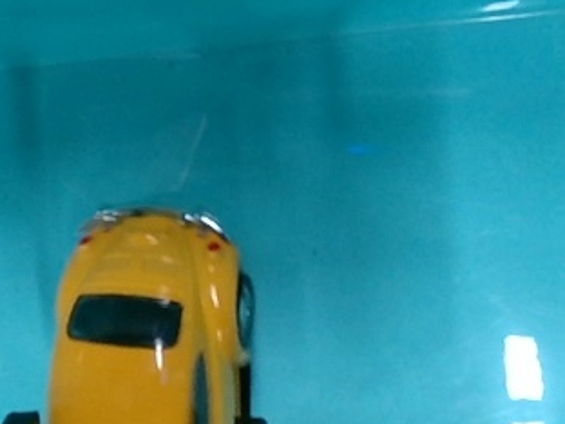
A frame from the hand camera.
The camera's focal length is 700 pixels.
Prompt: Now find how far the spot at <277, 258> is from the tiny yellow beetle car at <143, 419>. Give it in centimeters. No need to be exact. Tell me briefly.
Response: About 6 cm, straight-line.

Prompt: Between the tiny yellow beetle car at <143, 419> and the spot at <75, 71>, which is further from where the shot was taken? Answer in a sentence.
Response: My answer is the spot at <75, 71>.

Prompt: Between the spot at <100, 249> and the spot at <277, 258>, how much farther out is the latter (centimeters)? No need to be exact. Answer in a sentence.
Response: It's 3 cm deeper.

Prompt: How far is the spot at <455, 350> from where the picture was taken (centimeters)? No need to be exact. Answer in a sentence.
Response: That's 18 cm.

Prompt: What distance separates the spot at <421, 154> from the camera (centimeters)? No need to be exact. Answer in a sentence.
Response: That's 17 cm.

